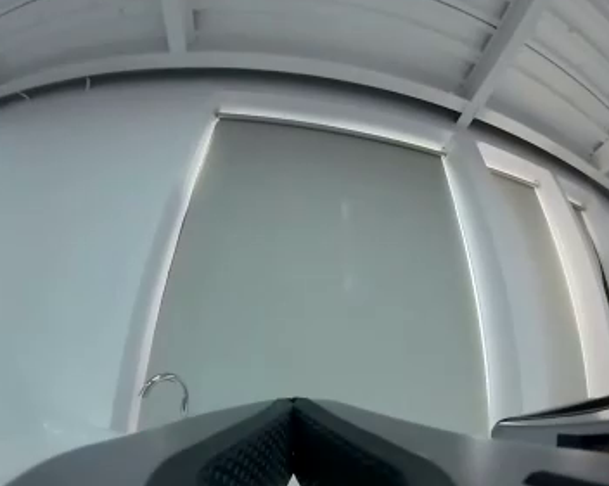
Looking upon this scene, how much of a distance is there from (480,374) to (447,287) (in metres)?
0.441

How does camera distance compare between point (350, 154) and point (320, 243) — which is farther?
point (350, 154)

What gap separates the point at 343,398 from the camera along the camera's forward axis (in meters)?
0.874

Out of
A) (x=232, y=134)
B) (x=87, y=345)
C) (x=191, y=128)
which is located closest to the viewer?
(x=87, y=345)

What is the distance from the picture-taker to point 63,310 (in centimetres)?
70.9

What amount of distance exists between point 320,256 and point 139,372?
87.7cm

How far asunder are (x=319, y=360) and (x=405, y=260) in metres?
0.642

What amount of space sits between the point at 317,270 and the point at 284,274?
0.476 ft

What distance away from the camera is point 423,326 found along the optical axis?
1072 mm

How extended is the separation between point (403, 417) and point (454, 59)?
2.087 meters

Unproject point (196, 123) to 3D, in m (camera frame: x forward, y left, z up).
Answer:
(1.283, 0.563, 0.647)

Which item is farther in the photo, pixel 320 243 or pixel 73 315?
pixel 320 243

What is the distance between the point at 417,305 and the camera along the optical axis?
3.675ft

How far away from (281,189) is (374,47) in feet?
3.682

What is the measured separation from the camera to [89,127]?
47.35 inches

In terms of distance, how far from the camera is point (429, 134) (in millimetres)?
1648

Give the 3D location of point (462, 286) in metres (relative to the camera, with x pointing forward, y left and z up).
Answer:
(1.212, -0.806, -0.203)

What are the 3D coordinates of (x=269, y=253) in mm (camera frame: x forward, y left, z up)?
(1136, 155, -44)

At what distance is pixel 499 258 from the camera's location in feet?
3.755

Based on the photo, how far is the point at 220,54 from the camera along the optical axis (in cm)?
136.8

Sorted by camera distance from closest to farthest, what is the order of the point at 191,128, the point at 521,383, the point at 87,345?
the point at 87,345
the point at 521,383
the point at 191,128

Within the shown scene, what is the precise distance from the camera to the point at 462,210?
1.444 meters

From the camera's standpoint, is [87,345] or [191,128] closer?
[87,345]
